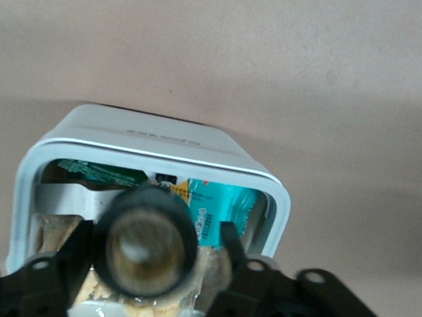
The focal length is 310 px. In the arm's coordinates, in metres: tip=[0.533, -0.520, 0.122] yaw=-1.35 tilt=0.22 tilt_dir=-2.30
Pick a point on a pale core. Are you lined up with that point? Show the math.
Pale core: at (145, 241)
Going straight down, the gripper lands at: (155, 248)
Offset right in the image ≈ -0.006 m
Offset up in the image ≈ 0.016 m
Image right, in the arm's axes = (cos(yaw), sin(yaw)) = (cos(-1.35), sin(-1.35)) = (0.219, -0.976)
Image up, in the arm's axes = (-sin(yaw), cos(yaw)) = (0.976, 0.219)
Move = offset right × image right + offset up × image up = -0.006 × (0.219, -0.976) + 0.016 × (0.976, 0.219) = (0.014, 0.009) m
New position = tip + move = (0.533, -0.520) + (0.014, 0.009) = (0.547, -0.511) m
Length of the move = √(0.014² + 0.009²) = 0.017 m
Lined up (within 0.02 m)? 0.017 < 0.02, so yes
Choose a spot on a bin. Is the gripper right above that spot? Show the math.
Bin: at (148, 146)
Going straight down, the gripper lands at: (155, 248)
Offset right in the image ≈ -0.001 m
Offset up in the image ≈ 0.051 m
Image right, in the arm's axes = (cos(yaw), sin(yaw)) = (cos(-1.35), sin(-1.35)) = (0.219, -0.976)
Image up, in the arm's axes = (-sin(yaw), cos(yaw)) = (0.976, 0.219)
Move = offset right × image right + offset up × image up = -0.001 × (0.219, -0.976) + 0.051 × (0.976, 0.219) = (0.050, 0.012) m
New position = tip + move = (0.533, -0.520) + (0.050, 0.012) = (0.583, -0.508) m
Length of the move = √(0.050² + 0.012²) = 0.051 m
Lined up (within 0.02 m)? 0.051 ≥ 0.02, so no
